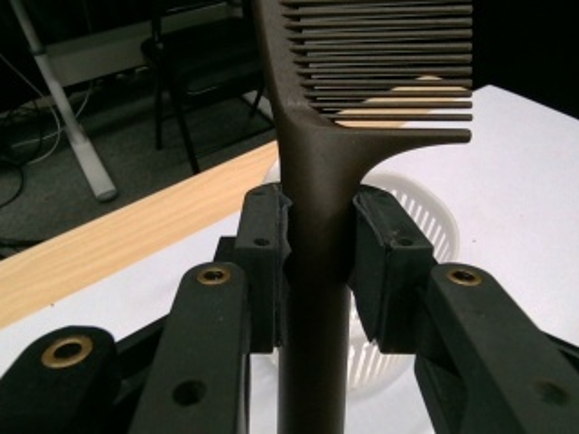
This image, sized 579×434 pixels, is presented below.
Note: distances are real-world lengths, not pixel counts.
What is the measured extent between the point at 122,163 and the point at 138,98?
504 mm

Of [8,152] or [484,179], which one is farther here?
[8,152]

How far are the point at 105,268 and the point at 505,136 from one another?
1.525 feet

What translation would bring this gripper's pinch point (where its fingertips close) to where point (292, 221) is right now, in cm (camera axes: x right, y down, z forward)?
(-0.9, -0.1, -1.0)

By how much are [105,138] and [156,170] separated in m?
0.35

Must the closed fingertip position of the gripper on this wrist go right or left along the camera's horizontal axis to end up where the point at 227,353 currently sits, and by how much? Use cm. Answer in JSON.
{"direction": "left", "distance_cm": 1.9}

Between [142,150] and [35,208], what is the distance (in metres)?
0.43

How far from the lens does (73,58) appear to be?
1397 millimetres

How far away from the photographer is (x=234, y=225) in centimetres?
37.2

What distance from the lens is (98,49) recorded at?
1427mm

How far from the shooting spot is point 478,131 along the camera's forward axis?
0.48 metres

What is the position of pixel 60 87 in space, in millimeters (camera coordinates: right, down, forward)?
(-810, -458, 1381)

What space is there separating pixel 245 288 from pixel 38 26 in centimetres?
193.6

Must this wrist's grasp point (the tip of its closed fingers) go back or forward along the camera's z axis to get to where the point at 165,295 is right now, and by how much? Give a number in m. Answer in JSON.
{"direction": "forward", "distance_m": 0.205}

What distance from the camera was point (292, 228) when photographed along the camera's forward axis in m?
0.10

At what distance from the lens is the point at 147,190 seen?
140.9 cm

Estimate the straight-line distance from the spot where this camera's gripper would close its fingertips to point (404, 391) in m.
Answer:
0.20

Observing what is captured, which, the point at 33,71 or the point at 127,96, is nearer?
the point at 33,71

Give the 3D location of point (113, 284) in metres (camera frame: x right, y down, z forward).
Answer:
(-0.146, 0.056, 0.324)

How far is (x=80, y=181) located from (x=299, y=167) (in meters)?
1.56

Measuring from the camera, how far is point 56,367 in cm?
5.6

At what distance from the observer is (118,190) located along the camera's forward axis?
141.1 centimetres

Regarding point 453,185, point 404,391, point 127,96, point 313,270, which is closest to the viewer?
point 313,270

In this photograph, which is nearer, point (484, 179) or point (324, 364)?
point (324, 364)

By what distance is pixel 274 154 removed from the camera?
482 millimetres

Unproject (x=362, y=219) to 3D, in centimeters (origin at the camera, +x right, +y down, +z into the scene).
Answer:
(1.7, 0.1, 9.3)

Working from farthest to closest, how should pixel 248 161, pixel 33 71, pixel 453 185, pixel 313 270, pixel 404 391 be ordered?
pixel 33 71, pixel 248 161, pixel 453 185, pixel 404 391, pixel 313 270
